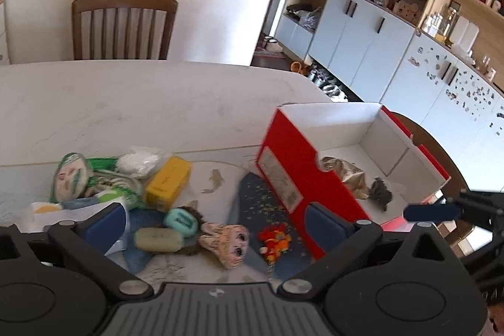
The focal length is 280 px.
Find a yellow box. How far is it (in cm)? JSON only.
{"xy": [167, 183], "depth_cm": 33.3}
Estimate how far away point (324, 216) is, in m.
0.116
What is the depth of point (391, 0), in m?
1.942
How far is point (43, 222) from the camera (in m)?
0.217
